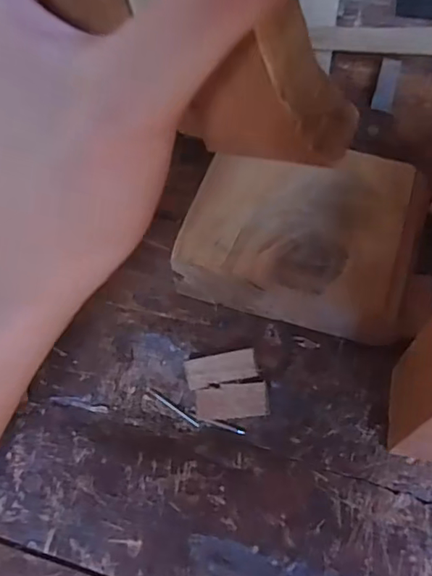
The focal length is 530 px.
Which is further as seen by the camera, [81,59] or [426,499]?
[426,499]

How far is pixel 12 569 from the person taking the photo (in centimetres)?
21.6

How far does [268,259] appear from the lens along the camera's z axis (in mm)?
234

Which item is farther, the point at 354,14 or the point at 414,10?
the point at 414,10

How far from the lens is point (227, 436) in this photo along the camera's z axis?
24.6 centimetres

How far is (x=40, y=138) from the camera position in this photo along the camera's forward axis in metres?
0.13

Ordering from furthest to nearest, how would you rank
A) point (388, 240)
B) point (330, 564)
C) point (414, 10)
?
point (414, 10)
point (388, 240)
point (330, 564)

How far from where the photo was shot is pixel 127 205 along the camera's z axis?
0.481 ft

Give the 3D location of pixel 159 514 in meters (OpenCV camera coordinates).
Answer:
(-0.024, 0.096, 0.225)

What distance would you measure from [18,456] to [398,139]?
0.877ft

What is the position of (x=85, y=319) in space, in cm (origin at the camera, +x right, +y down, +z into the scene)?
(-6.4, 1.6, 26.4)

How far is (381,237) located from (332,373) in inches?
2.63

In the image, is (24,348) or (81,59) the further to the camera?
(24,348)

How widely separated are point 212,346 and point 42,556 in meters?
0.12

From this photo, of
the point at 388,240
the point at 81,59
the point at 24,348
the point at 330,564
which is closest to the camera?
the point at 81,59

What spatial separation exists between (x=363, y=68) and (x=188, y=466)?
267 mm

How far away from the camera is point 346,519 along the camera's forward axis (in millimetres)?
224

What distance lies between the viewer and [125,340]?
0.26 meters

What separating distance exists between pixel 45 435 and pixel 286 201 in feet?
0.50

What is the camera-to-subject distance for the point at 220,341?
25.9 cm

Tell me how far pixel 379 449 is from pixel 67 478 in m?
0.14

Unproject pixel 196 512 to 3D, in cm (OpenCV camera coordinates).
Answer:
(-0.8, 9.5, 22.5)

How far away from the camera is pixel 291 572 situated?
0.22 metres
